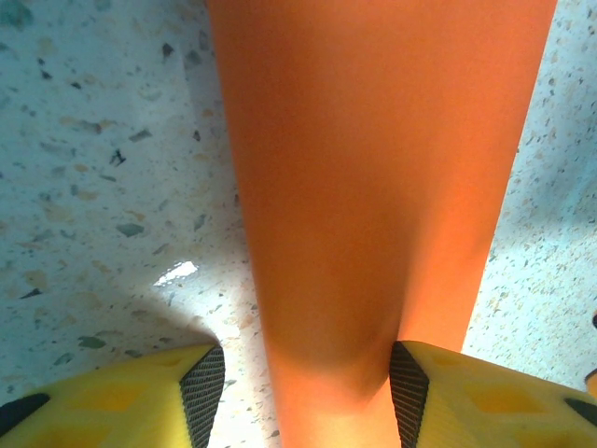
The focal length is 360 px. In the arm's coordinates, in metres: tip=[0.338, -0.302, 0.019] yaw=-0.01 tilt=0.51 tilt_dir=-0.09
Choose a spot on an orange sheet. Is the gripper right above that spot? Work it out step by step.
Orange sheet: pixel (376, 112)
Spot straight below the gripper: (300, 353)
Error right in the picture ~ 0.017 m
Error up in the picture ~ 0.059 m
Picture right, in the arm's axes = (cos(yaw), sin(yaw)) = (cos(-0.01), sin(-0.01)) = (1.000, -0.010)
Picture up, in the arm's axes = (-sin(yaw), cos(yaw)) = (0.010, 1.000)
Move = error right * picture right + error up * picture up = 0.017 * (1.000, -0.010) + 0.059 * (0.010, 1.000) = (0.018, 0.059) m
Target = tip + move = (0.338, -0.302) + (0.018, 0.059) = (0.356, -0.243) m
Distance to move = sqrt(0.018**2 + 0.059**2) = 0.062 m
Lined up (within 0.02 m)? 0.062 >= 0.02, so no
